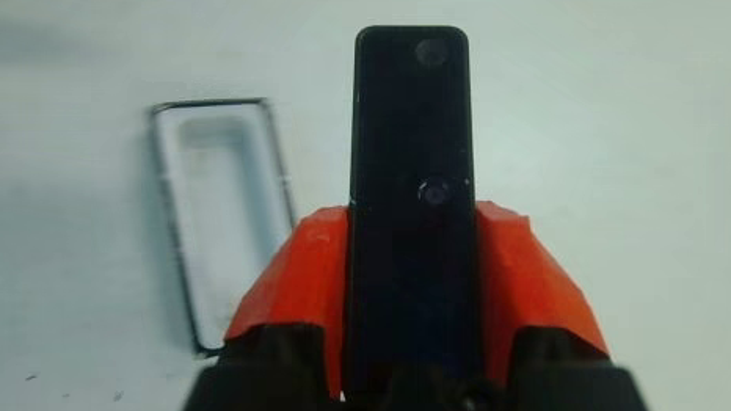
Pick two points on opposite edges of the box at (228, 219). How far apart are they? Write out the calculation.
Real span ≈ 4.8 cm
Endpoints: (173, 231), (291, 206)
Apparent span = √((291 - 173)² + (231 - 206)²) = 121 px
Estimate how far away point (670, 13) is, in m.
0.34
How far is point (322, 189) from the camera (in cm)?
23.4
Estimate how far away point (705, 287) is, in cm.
30.3
